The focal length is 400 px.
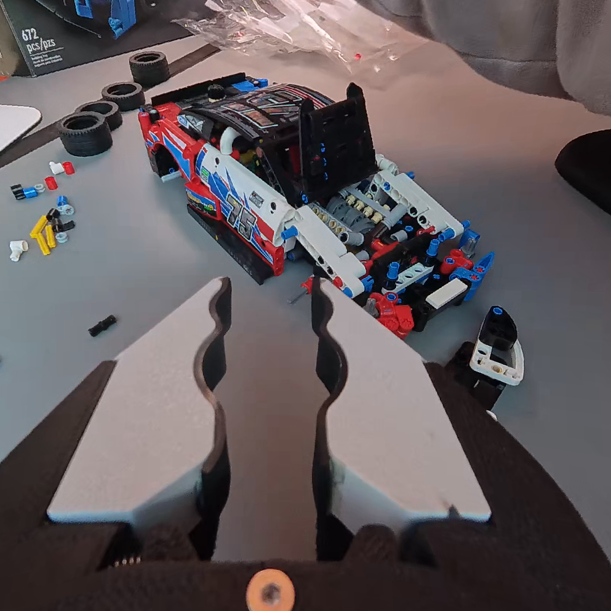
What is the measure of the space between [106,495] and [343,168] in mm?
219

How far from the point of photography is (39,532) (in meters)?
0.056

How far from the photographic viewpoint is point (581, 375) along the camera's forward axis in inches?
8.75

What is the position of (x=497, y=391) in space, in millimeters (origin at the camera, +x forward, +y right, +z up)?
(205, 92, -43)

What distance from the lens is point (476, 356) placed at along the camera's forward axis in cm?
20.9

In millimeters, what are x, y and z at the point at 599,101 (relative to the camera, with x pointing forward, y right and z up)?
(293, 194, 136)

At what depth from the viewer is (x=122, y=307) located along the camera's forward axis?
0.238 metres

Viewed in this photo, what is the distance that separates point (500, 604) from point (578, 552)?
1.6cm

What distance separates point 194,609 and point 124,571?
1.1 cm

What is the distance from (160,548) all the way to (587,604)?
0.058 meters

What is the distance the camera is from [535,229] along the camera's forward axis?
0.306 m

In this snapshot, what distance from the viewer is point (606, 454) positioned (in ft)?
0.634

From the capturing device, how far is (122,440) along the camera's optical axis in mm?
71

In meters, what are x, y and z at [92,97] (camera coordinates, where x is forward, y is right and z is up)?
(0.439, -0.239, 0.230)

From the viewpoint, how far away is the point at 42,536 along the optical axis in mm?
56

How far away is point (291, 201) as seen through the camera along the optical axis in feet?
0.782
